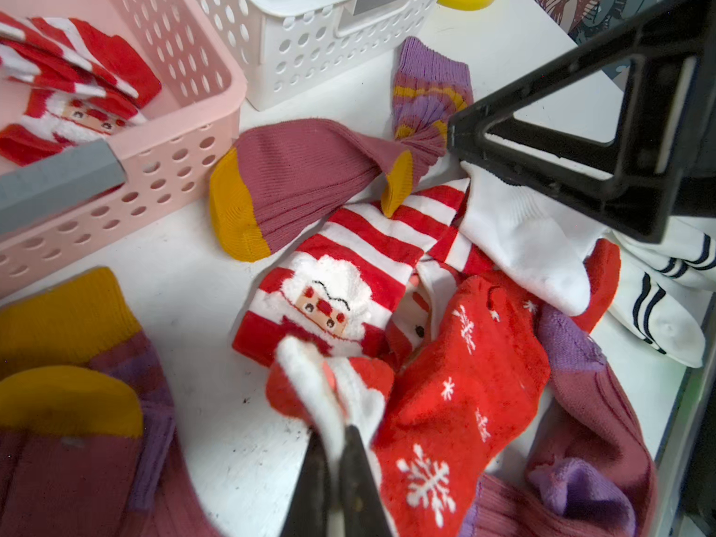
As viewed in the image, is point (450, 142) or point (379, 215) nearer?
point (450, 142)

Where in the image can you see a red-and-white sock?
(370, 378)

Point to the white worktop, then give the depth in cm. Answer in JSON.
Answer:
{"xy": [183, 280], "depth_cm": 18.2}

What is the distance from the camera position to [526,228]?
0.25 metres

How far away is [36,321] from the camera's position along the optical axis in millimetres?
143

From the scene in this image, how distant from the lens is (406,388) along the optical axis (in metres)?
0.16

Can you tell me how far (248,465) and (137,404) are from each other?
2.63 inches

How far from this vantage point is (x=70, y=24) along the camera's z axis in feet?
0.58

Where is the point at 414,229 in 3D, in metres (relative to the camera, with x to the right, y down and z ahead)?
(0.039, -0.026, 0.226)

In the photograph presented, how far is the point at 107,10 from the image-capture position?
0.685ft

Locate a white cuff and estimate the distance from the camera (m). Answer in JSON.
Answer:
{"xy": [309, 378], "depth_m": 0.090}

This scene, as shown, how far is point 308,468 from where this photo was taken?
76 mm

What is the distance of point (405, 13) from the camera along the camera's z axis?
260 mm

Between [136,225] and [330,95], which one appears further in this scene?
[330,95]

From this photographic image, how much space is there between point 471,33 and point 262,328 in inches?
14.44

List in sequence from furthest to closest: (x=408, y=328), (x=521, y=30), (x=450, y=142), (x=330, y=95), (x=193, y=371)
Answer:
(x=521, y=30), (x=330, y=95), (x=408, y=328), (x=193, y=371), (x=450, y=142)

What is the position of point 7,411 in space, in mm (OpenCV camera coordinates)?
(-137, 52, 111)

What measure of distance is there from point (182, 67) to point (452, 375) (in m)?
0.23

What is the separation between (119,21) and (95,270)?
7.07 inches

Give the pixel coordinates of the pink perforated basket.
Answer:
[193,134]

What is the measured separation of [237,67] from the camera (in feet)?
0.45
